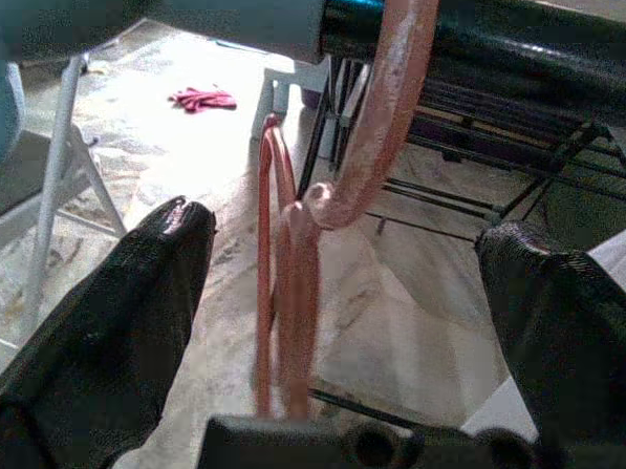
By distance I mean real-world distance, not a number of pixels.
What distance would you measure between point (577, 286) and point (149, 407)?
74mm

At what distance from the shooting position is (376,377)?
87.7cm

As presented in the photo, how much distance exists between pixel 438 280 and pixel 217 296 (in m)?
0.549

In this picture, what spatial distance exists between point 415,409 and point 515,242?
842 millimetres

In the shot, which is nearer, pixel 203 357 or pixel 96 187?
pixel 96 187

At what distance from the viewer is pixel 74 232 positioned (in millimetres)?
1006

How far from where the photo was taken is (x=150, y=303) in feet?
0.220

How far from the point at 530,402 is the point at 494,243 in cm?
3.3

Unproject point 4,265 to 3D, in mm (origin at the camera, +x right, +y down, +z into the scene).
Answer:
(-667, 68, 915)

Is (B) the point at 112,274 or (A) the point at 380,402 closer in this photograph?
(B) the point at 112,274

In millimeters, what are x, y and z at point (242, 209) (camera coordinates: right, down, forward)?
(-191, -69, 1160)

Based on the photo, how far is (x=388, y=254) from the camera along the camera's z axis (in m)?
1.124

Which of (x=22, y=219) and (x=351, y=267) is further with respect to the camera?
(x=351, y=267)

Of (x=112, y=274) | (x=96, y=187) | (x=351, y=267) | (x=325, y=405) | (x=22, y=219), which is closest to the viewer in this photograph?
(x=112, y=274)

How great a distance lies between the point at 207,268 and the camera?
0.100 metres

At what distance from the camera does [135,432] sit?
2.76 inches

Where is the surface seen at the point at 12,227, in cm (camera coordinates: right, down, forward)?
(-40.1, -1.0, 56.3)

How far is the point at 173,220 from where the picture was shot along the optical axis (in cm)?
8.5

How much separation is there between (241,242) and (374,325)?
38.3cm

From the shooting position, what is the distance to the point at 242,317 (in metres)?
0.924

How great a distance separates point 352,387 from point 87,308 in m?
0.851

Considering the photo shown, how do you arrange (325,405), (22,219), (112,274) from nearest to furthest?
(112,274), (22,219), (325,405)

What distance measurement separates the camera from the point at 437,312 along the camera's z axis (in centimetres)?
101.5
